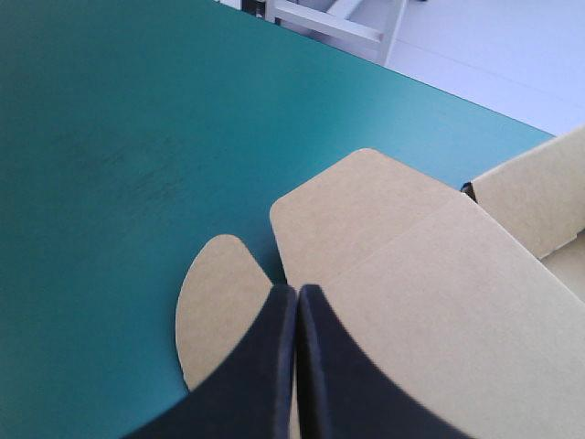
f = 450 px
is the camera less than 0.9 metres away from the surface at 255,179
yes
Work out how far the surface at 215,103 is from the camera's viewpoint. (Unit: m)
In camera coordinates, the surface at 215,103 has a depth of 0.591 metres.
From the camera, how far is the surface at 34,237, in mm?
From the viewpoint of this photo, the surface at 34,237 is 430 millimetres away.
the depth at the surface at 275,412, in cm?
The surface at 275,412 has a depth from the camera of 6.5 centimetres.
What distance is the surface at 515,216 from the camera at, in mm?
Looking through the camera, the surface at 515,216 is about 419 millimetres away.
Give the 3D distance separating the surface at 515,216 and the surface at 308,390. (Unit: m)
The surface at 308,390 lies at a distance from the surface at 515,216 of about 0.394 metres.
